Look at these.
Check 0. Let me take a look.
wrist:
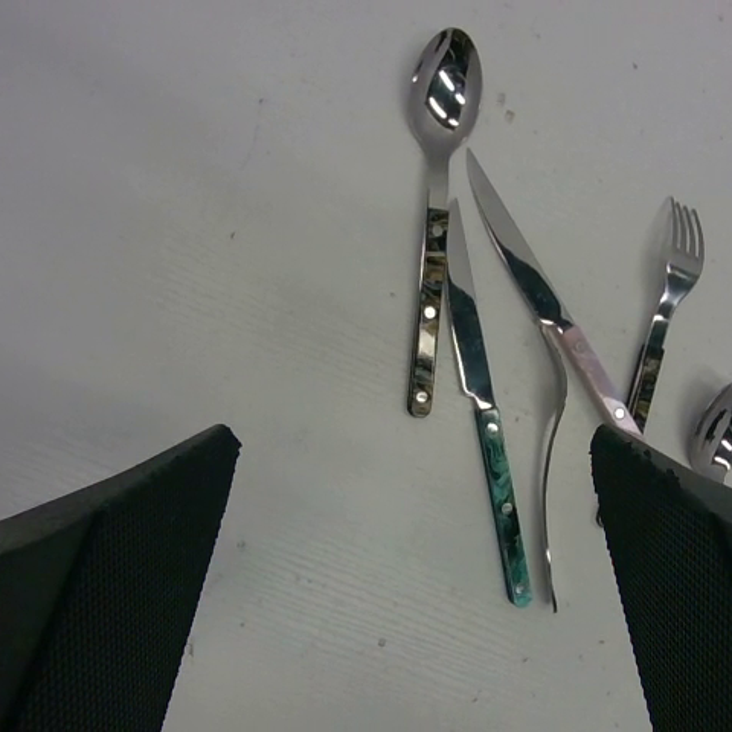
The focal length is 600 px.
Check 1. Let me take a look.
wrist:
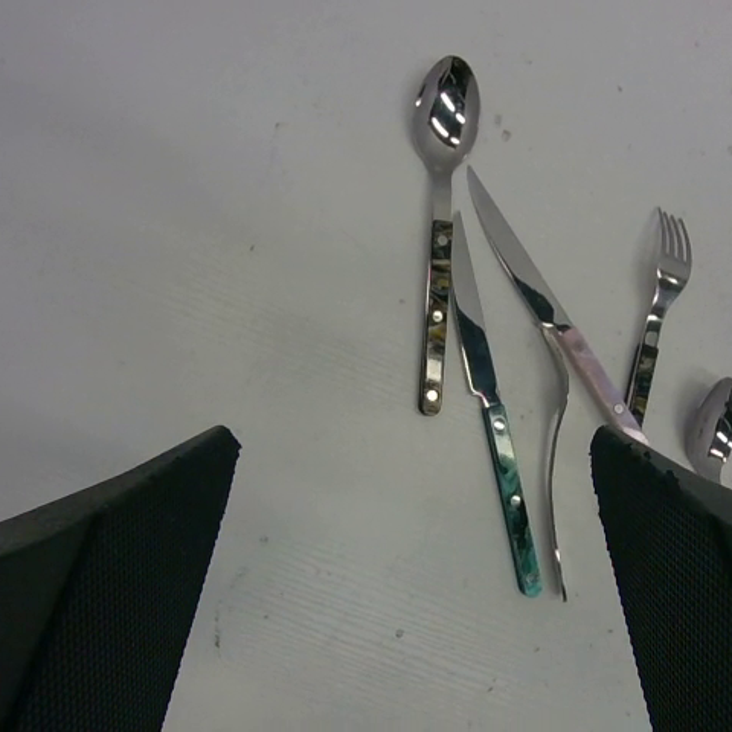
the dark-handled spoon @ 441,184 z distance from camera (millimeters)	363
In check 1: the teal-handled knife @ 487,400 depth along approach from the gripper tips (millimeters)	144
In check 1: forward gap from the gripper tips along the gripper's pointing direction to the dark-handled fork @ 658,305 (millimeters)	209
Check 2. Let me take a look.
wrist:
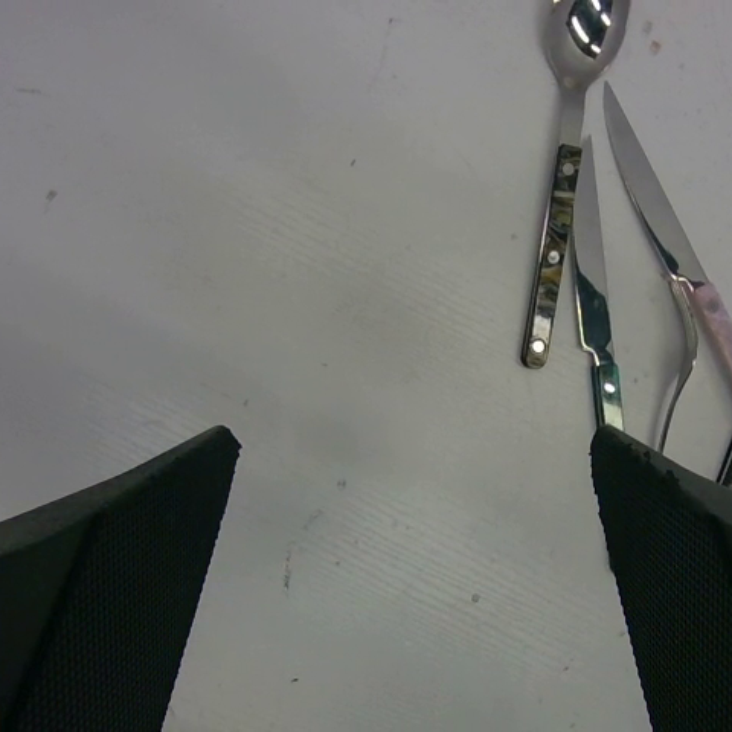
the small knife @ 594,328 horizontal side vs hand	right
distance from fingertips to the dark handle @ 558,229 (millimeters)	194
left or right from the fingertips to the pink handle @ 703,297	right
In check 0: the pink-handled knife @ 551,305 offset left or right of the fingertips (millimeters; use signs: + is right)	76
